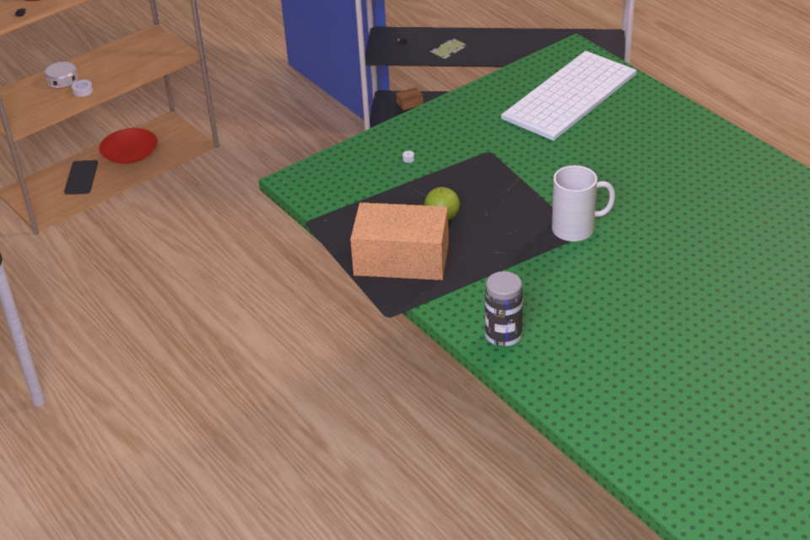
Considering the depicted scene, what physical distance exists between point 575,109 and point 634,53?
154.7cm

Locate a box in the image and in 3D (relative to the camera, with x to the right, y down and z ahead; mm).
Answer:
(400, 240), at (-8, -50, 2349)

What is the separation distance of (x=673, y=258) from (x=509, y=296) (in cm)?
39.0

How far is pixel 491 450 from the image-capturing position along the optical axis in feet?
9.844

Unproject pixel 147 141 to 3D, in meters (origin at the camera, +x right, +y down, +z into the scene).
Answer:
(-0.745, -0.372, 3.927)

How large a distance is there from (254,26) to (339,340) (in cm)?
153.7

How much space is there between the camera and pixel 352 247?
7.784ft

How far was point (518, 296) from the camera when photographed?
2.202 m

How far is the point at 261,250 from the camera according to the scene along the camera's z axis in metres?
3.564

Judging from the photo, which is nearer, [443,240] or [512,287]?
[512,287]

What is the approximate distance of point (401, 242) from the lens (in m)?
2.351

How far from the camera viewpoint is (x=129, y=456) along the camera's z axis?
119.48 inches

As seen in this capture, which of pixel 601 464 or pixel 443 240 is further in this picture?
pixel 443 240

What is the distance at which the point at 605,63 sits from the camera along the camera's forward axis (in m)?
2.878

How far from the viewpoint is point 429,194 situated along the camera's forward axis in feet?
8.195

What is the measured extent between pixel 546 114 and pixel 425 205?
39.8cm

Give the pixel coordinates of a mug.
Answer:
[576, 202]

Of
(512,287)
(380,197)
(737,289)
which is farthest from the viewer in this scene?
(380,197)

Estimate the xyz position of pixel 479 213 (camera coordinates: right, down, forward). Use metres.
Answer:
(0.139, -0.105, 2.534)
